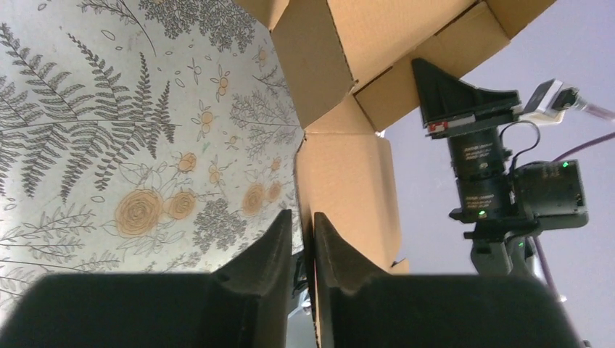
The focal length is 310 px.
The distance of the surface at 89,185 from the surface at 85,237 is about 38 millimetres.
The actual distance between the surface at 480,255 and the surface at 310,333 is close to 426 millimetres.
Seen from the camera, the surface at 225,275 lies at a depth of 73 millimetres.
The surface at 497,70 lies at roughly 722 millimetres from the camera.
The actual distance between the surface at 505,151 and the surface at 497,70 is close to 469 millimetres.
